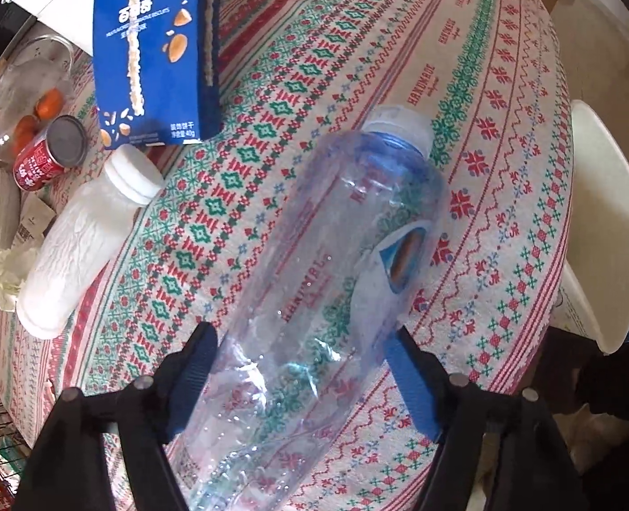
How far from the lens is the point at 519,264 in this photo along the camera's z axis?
121mm

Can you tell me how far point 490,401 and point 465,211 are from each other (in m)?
0.098

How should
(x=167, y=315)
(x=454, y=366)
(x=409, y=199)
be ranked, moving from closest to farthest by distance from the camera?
(x=409, y=199), (x=454, y=366), (x=167, y=315)

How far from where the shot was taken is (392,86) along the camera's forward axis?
0.457 feet

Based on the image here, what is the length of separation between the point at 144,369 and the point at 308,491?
0.131 metres

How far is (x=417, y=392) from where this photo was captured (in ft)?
0.258

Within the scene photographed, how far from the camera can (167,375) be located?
0.072 meters

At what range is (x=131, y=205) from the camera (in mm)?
130

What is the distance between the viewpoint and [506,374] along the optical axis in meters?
0.118

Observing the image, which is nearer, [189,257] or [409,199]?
[409,199]

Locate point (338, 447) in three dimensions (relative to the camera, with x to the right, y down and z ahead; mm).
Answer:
(15, 105, 123)

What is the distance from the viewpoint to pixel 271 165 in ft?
0.476

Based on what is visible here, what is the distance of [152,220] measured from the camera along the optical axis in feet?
0.500

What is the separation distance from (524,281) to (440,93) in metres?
0.121

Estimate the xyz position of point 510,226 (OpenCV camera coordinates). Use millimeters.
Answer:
(109, -16, 124)

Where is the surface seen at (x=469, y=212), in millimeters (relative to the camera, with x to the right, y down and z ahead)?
(82, -22, 128)

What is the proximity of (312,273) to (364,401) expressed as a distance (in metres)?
0.078

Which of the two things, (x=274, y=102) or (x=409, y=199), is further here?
(x=274, y=102)

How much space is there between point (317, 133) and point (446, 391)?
138 millimetres

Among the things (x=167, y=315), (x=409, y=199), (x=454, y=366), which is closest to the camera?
(x=409, y=199)

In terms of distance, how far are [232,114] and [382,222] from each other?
0.121 metres

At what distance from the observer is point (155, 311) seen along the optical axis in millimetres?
146

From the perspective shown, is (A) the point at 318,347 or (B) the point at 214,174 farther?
(B) the point at 214,174
